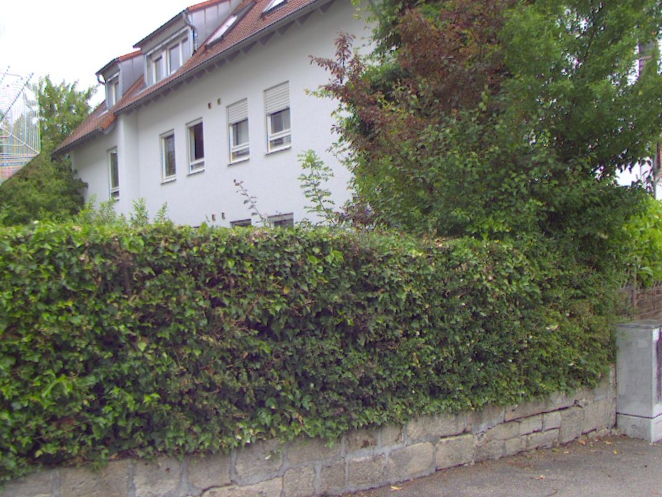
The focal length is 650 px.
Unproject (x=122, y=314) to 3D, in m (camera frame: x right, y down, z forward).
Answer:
(-1.08, 0.32, 3.26)

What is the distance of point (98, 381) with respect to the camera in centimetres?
324

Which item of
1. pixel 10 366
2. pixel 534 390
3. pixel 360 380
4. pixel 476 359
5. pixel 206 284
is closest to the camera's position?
pixel 10 366

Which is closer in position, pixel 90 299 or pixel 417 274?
pixel 90 299

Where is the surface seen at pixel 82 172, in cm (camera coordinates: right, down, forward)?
(-882, -262, 2237)

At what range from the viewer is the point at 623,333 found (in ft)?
21.9

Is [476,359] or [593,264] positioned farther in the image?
[593,264]

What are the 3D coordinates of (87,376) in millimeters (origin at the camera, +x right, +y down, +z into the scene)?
(-1239, 623, 3166)

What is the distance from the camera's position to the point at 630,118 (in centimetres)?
590

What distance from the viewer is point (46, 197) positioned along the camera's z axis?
1997cm

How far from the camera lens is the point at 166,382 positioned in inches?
133

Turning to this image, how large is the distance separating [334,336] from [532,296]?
6.88ft

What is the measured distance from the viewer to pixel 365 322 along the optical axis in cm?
446

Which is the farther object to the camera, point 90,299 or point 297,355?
point 297,355

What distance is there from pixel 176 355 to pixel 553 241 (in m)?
3.91

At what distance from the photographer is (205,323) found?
11.9ft

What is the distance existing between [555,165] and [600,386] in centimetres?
214

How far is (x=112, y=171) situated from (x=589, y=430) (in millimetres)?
18100

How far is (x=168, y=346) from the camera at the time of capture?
11.5 ft

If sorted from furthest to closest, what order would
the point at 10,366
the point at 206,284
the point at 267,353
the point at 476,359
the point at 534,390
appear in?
1. the point at 534,390
2. the point at 476,359
3. the point at 267,353
4. the point at 206,284
5. the point at 10,366

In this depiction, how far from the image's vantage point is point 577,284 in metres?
6.35

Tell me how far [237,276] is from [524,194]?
3.23 meters

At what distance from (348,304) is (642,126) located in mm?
3389
